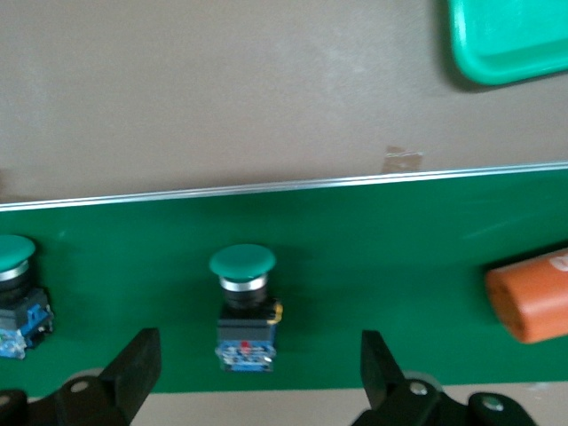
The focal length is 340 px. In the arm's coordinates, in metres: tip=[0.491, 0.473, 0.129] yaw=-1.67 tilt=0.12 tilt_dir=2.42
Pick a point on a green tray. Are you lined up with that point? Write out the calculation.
Green tray: at (506, 40)
Spot straight below the gripper: (276, 282)
Gap right in the picture ≈ 0.165 m
Gap up in the picture ≈ 0.161 m
Picture right, in the arm's axes = (cos(yaw), sin(yaw)) = (cos(-1.67), sin(-1.67)) = (-0.099, -0.995)
Picture up, in the arm's axes = (-sin(yaw), cos(yaw)) = (0.995, -0.099)
Move = gap right × picture right + gap up × picture up = 0.165 × (-0.099, -0.995) + 0.161 × (0.995, -0.099) = (0.144, -0.180) m
Goal = tip + move = (0.491, 0.473) + (0.144, -0.180) = (0.635, 0.293) m
Length of the move = √(0.144² + (-0.180)²) = 0.231 m
Lined up (within 0.02 m)? 0.231 ≥ 0.02, so no
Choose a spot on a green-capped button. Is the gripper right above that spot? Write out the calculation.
Green-capped button: at (241, 262)
Spot straight below the gripper: (276, 282)
Gap right in the picture ≈ -0.019 m
Gap up in the picture ≈ 0.020 m
Picture right, in the arm's axes = (cos(yaw), sin(yaw)) = (cos(-1.67), sin(-1.67)) = (-0.099, -0.995)
Picture up, in the arm's axes = (-sin(yaw), cos(yaw)) = (0.995, -0.099)
Move = gap right × picture right + gap up × picture up = -0.019 × (-0.099, -0.995) + 0.020 × (0.995, -0.099) = (0.022, 0.017) m
Goal = tip + move = (0.491, 0.473) + (0.022, 0.017) = (0.513, 0.490) m
Length of the move = √(0.022² + 0.017²) = 0.028 m
Lined up (within 0.02 m)? 0.028 ≥ 0.02, so no
